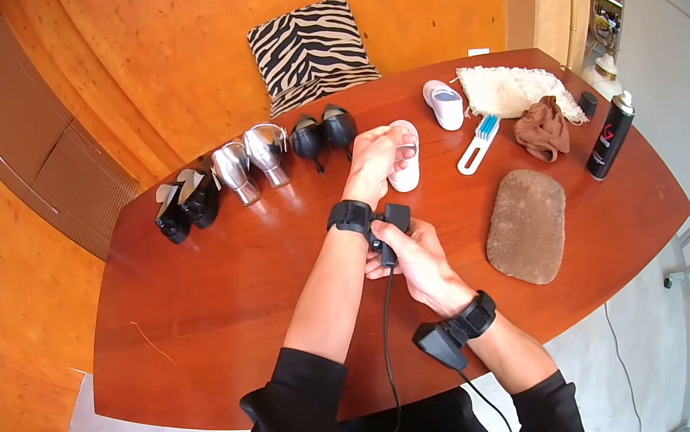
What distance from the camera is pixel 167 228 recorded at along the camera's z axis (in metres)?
0.549

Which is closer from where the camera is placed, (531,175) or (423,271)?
(423,271)

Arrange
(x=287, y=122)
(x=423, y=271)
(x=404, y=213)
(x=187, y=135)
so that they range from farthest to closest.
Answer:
(x=187, y=135) > (x=287, y=122) > (x=404, y=213) > (x=423, y=271)

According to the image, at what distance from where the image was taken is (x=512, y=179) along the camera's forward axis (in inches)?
15.95

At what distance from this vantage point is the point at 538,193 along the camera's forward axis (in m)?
0.375

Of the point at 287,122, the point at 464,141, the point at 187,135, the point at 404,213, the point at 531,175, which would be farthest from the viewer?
the point at 187,135

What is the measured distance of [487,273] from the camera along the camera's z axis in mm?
365

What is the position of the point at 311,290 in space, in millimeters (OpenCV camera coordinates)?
(-33, 73, 268)

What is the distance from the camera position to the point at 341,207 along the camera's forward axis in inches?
11.31

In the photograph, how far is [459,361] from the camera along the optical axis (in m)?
0.258

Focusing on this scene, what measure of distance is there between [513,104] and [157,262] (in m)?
0.933

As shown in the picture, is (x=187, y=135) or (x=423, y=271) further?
(x=187, y=135)

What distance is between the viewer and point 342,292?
27.0 centimetres

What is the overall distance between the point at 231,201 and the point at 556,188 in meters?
0.688

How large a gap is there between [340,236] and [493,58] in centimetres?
73.3

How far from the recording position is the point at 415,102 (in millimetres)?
606

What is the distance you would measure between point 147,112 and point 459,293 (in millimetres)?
2151

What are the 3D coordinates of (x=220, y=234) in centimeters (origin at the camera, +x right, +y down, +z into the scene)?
(-29.8, 4.1, 61.7)

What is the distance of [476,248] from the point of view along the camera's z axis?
15.39 inches

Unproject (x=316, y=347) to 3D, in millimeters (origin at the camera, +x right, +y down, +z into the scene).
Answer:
(-28, 126, 247)

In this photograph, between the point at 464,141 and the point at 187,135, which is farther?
the point at 187,135

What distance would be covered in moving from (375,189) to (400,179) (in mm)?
178

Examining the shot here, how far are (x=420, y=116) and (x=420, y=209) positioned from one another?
25.1cm
